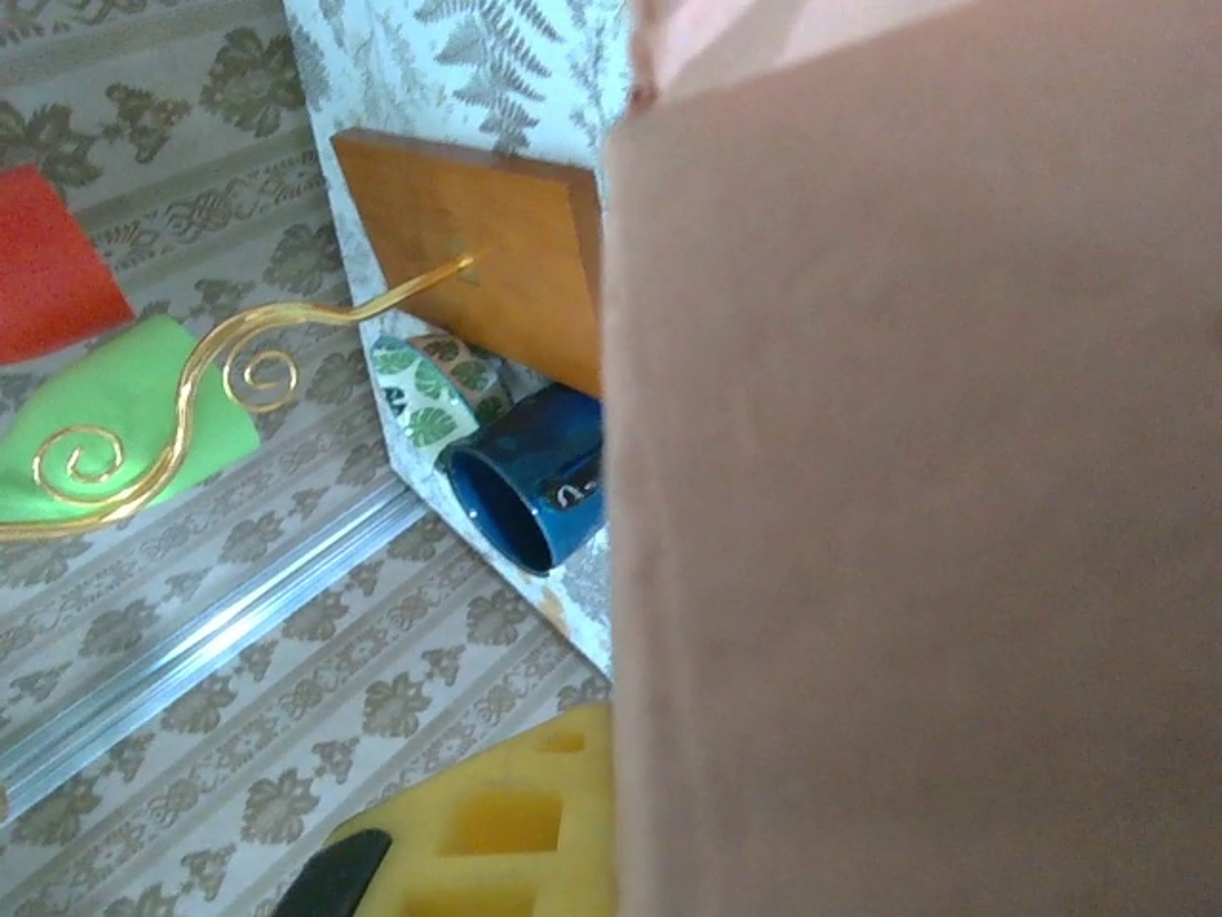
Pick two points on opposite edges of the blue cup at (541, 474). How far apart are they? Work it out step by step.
Actual size ≈ 8.3 cm
Edges: (504, 413), (584, 543)
Apparent size = √((584 - 504)² + (543 - 413)²) = 153 px
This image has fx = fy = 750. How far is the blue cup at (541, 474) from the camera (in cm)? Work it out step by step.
Depth = focal length × actual size / apparent size = 750 × 8.3 / 153 = 40.7 cm
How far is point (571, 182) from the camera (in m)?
0.324
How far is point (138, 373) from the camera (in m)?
0.346
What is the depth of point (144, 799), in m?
0.685
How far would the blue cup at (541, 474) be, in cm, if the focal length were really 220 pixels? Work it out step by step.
Depth = focal length × actual size / apparent size = 220 × 8.3 / 153 = 11.9 cm
